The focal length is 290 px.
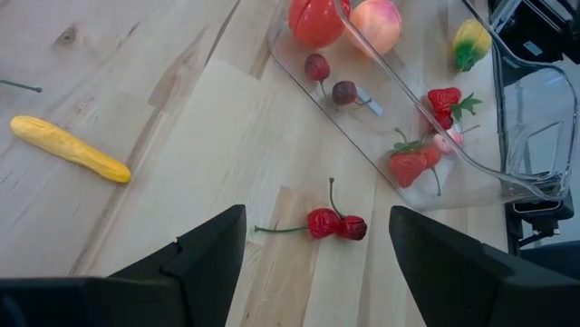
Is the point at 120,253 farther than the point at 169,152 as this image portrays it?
No

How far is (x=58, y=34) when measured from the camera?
0.628 feet

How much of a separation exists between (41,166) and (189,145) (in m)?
0.083

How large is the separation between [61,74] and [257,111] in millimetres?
132

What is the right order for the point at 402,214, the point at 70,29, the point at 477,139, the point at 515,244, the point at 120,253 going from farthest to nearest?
the point at 477,139
the point at 515,244
the point at 70,29
the point at 120,253
the point at 402,214

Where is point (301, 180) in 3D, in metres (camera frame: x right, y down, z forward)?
(0.007, 0.011, 0.237)

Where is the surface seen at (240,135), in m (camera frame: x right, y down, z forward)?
(-0.040, -0.024, 0.226)

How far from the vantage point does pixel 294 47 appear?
0.888 ft

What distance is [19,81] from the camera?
0.174 meters

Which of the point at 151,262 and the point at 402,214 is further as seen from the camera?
the point at 402,214

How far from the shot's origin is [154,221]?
0.598ft

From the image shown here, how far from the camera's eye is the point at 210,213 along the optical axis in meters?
0.199

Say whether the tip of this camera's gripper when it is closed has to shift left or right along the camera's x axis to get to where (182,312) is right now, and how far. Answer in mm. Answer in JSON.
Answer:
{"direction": "left", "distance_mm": 32}

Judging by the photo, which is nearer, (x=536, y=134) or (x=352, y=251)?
(x=352, y=251)

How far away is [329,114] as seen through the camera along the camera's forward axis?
272mm

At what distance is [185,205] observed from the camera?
0.193m

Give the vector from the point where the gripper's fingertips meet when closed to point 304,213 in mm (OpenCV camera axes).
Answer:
(-1, 17, 119)

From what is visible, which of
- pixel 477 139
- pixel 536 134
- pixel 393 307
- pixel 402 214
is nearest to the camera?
pixel 402 214

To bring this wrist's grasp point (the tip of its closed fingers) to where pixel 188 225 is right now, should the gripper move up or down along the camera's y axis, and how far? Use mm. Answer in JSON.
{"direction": "down", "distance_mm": 19}

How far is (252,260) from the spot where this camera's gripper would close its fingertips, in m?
0.108

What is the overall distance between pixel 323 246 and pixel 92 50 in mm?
216

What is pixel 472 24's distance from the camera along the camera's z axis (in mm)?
388

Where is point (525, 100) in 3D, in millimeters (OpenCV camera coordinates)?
(354, -100, 441)

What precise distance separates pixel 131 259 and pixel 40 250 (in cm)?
4.4

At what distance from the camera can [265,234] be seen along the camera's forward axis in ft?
0.690

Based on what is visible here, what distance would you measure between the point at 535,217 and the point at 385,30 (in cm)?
25.7

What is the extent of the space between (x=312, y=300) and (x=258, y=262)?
4.8 centimetres
